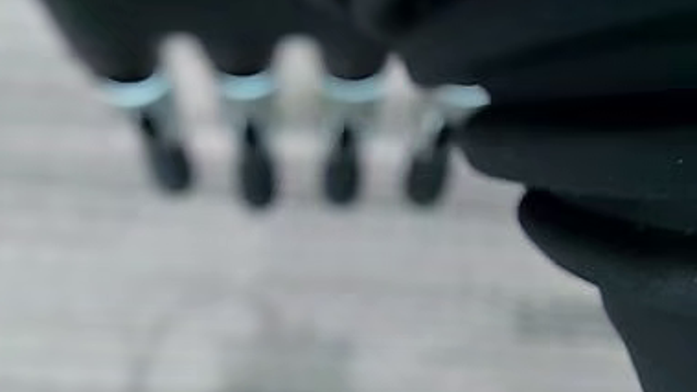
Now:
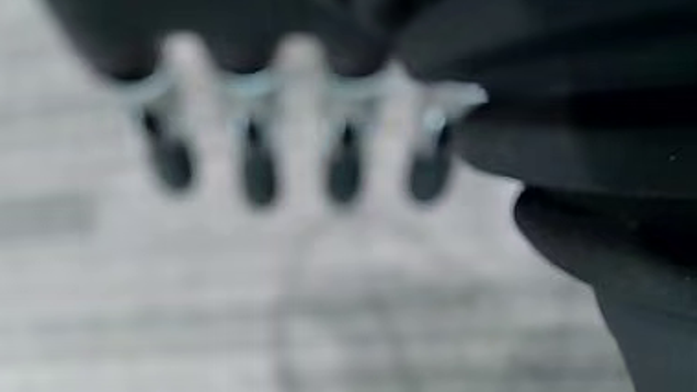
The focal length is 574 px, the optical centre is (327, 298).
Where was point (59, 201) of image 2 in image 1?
out of view
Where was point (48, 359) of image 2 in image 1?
out of view
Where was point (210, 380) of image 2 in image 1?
out of view
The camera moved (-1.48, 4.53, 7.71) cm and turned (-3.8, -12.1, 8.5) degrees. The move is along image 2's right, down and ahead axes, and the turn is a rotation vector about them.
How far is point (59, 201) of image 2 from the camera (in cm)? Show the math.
Match in image 1: out of view, so can't triangulate
Estimated depth: about 38.7 cm
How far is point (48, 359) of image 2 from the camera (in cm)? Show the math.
Match in image 1: out of view, so can't triangulate
Estimated depth: about 35.7 cm
